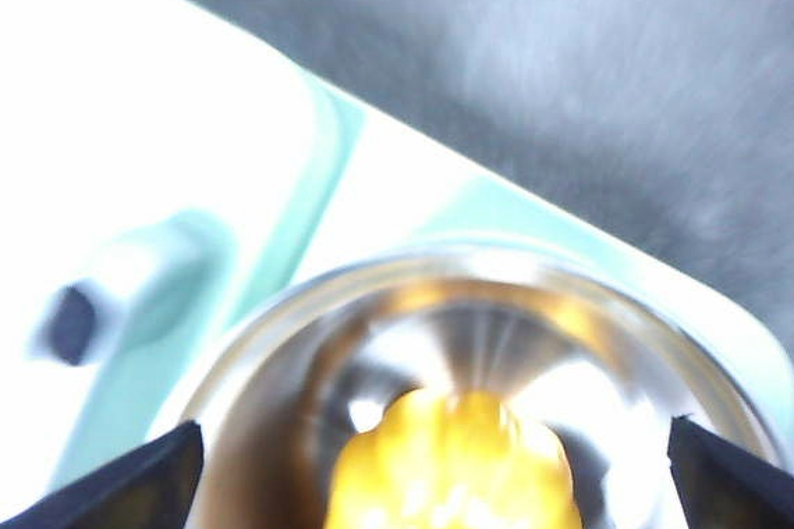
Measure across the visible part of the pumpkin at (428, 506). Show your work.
Real size ≈ 7.2 cm
Edge pixels: (328, 506), (575, 506)
Size in pixels = 575 − 328 = 247 px
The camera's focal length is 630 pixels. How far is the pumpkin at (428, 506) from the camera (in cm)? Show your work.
Distance from the camera = focal length × real size ÷ size in pixels = 630 × 7.2 ÷ 247 = 18.4 cm
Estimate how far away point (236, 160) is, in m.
0.21
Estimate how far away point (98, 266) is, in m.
0.16
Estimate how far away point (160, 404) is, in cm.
20.9
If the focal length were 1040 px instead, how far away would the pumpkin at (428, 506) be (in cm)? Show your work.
Distance from the camera = focal length × real size ÷ size in pixels = 1040 × 7.2 ÷ 247 = 30.3 cm
